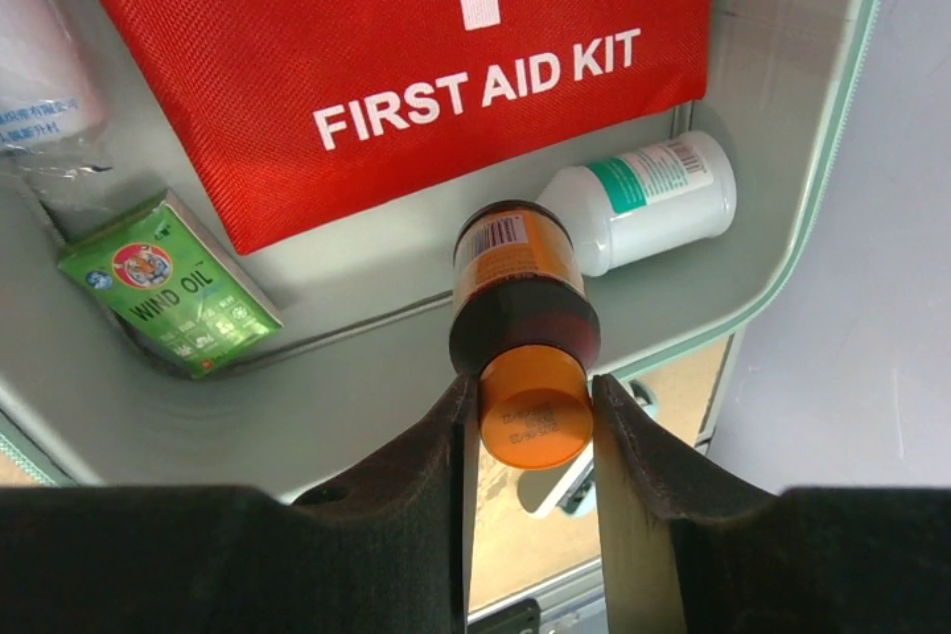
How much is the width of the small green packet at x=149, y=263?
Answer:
about 3.6 centimeters
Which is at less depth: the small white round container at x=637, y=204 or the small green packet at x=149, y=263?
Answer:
the small green packet
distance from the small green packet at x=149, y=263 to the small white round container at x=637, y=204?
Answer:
about 16.5 centimeters
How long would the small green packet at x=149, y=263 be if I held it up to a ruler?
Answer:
about 5.5 centimeters
